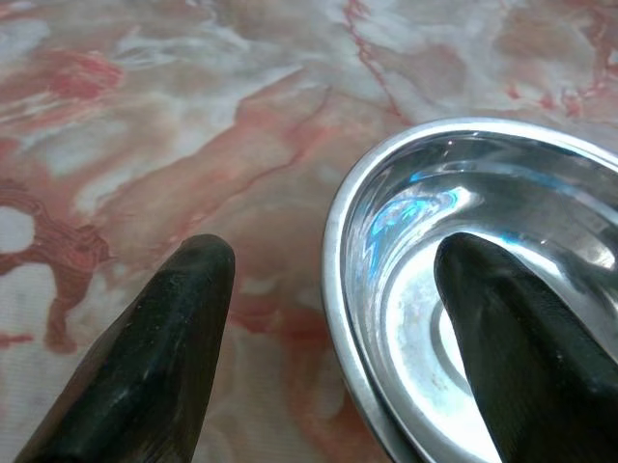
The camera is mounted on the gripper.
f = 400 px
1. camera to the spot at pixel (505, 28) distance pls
Depth: 316 mm.
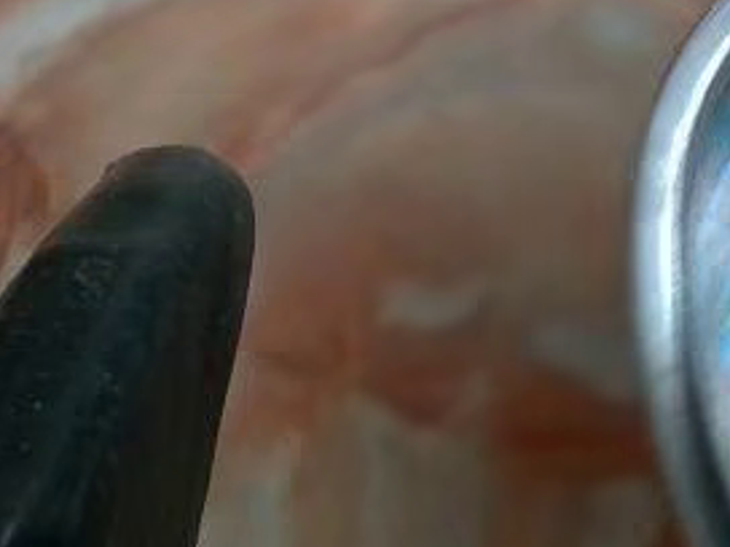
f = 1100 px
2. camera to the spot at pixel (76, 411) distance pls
Depth: 66 mm.
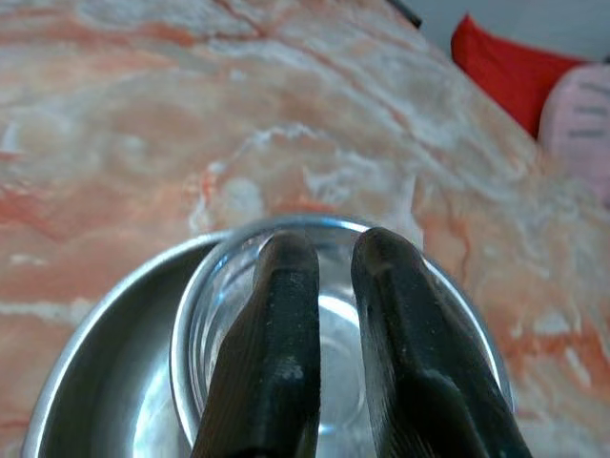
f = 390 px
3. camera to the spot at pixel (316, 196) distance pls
Depth: 293 mm.
